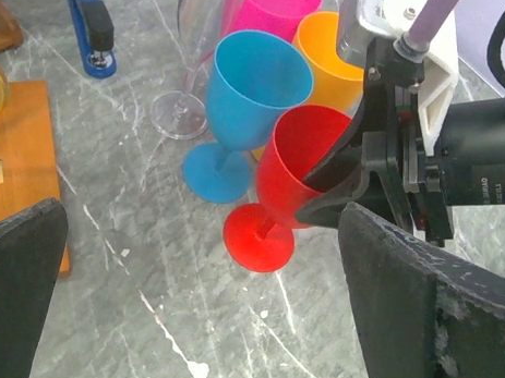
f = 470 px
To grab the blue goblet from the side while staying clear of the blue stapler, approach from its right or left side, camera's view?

right

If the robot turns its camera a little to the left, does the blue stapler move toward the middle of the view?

yes

